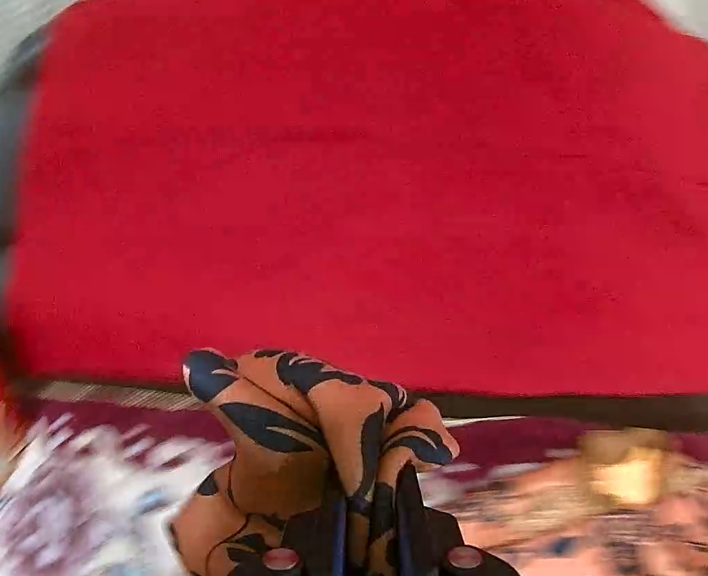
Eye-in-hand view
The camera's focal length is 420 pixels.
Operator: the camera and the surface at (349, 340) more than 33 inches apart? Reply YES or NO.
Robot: NO
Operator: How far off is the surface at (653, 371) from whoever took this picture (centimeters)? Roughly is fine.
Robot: ~38 centimeters
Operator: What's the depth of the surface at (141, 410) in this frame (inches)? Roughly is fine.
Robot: ~15 inches
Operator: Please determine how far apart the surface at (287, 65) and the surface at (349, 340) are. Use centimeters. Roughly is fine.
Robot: ~31 centimeters
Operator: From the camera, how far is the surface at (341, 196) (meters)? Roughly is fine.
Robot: ~0.41 meters
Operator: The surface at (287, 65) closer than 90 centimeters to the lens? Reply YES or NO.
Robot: YES
